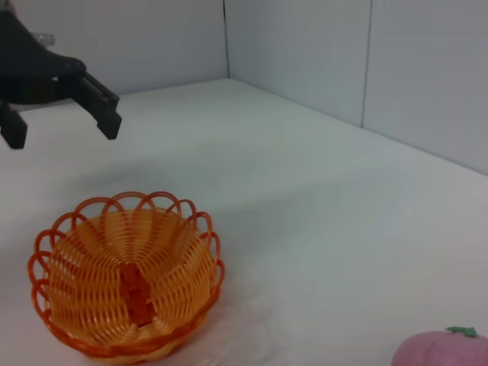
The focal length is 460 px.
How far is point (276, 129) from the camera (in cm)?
64.8
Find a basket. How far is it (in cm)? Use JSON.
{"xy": [130, 284], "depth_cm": 33.3}
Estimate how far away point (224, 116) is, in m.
0.715
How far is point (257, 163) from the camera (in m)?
0.540
